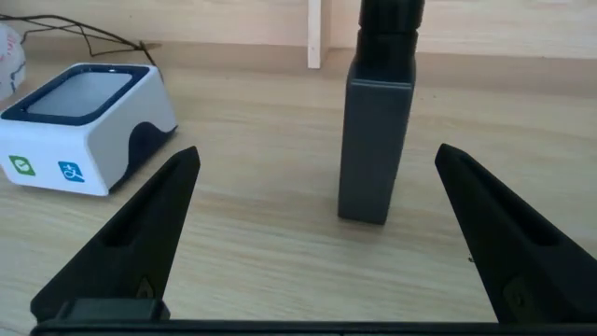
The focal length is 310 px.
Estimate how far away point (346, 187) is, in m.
0.20
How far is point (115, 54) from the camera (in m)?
0.55
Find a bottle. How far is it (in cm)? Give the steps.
Position in the image: (377, 140)
Edge pixels: (345, 103), (408, 113)
Size in pixels = sqrt((408 - 345)**2 + (113 - 103)**2) = 64 px
Real size ~ 3.4 cm
Depth = focal length * real size / size in pixels = 310 * 3.4 / 64 = 16.5 cm
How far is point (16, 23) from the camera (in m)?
0.67
